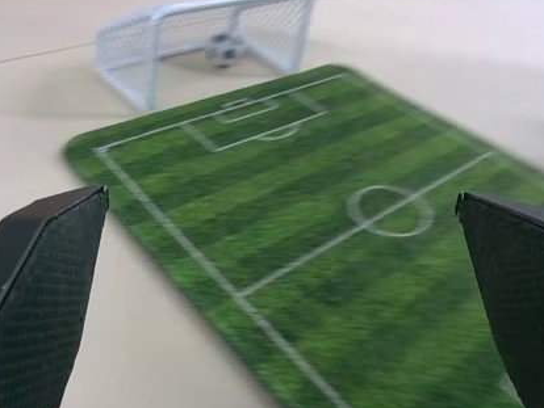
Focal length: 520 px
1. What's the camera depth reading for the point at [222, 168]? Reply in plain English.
Roughly 24.6 cm from the viewpoint.
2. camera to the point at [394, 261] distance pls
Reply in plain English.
Maybe 20.8 cm.
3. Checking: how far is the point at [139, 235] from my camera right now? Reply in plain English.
It's 20.2 cm away.
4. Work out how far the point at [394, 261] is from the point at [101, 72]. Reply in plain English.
Approximately 20.8 cm.
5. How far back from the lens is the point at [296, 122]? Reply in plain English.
It's about 28.8 cm away.
